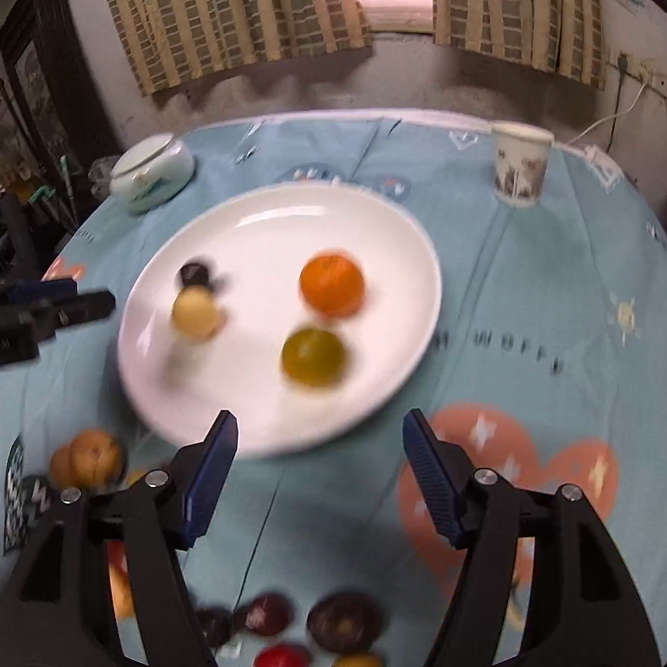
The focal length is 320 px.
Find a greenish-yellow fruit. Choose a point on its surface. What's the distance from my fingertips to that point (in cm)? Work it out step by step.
Where the fingertips would meet: at (324, 422), depth ≈ 12.9 cm
Greenish-yellow fruit: at (313, 358), depth ≈ 18.1 cm
Ahead = object depth − fingertip depth = 18.1 − 12.9 = 5.2 cm
Right of the fingertips ≈ -0.6 cm
Down from the fingertips ≈ -2.3 cm
Distance = √(ahead² + right² + down²) = √(5.2² + (-0.6)² + (-2.3)²) = 5.7 cm
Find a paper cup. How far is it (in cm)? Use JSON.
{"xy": [521, 164], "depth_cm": 22.9}
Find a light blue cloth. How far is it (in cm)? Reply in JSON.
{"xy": [557, 288], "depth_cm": 20.6}
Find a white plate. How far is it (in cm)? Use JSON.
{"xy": [244, 236], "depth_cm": 29.3}
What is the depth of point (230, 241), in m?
0.292
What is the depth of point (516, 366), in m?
0.183
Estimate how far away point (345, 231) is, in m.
0.269
